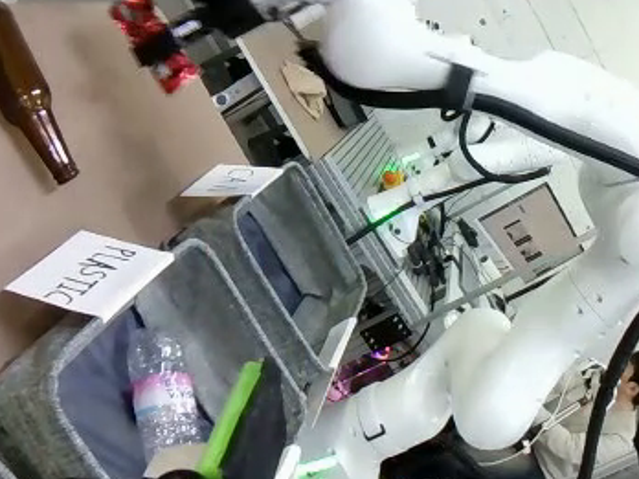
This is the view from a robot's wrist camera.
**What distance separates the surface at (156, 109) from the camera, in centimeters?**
89.9 cm

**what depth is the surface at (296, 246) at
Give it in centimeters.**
95.0 cm

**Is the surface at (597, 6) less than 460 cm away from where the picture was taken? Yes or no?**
yes

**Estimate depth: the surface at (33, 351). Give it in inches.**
18.6 in

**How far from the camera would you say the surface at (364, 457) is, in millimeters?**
971 mm

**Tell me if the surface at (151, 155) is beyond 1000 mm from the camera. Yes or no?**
no

